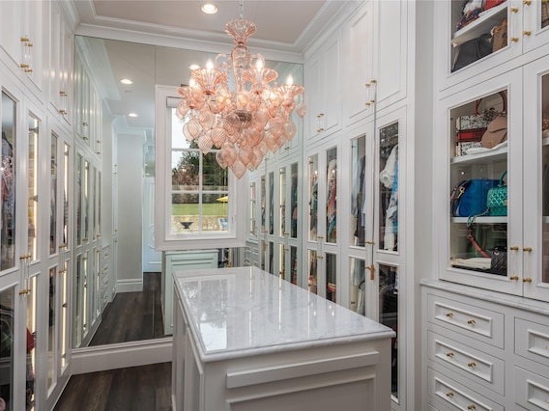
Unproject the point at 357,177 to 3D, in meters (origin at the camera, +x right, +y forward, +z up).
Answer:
(0.63, 2.71, 0.22)

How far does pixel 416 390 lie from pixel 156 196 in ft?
8.57

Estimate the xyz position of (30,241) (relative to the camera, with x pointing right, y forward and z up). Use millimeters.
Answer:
(-1354, 1929, -201)

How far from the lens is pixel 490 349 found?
1691 millimetres

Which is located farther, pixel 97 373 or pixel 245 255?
pixel 245 255

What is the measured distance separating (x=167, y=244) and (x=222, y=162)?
1479 millimetres

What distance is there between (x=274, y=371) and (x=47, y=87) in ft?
7.13

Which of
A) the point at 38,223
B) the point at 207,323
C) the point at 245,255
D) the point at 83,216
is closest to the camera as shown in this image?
the point at 207,323

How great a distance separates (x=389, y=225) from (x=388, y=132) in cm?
61

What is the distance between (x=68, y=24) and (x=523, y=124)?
125 inches

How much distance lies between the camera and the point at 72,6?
2683 mm

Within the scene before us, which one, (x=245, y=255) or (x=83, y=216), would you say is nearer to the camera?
(x=83, y=216)

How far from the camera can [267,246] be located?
3.86m

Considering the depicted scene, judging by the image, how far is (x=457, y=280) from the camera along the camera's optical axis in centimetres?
192

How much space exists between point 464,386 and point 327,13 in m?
2.81

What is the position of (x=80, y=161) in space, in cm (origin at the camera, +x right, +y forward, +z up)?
(-170, 305, 38)

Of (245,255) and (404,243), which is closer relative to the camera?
(404,243)

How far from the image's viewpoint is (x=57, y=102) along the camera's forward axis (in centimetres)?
242

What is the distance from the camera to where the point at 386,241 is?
2.33 m

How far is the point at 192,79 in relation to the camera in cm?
205

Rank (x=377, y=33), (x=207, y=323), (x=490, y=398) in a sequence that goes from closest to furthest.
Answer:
(x=207, y=323)
(x=490, y=398)
(x=377, y=33)

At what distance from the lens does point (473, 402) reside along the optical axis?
177 centimetres

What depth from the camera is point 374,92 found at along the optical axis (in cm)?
246
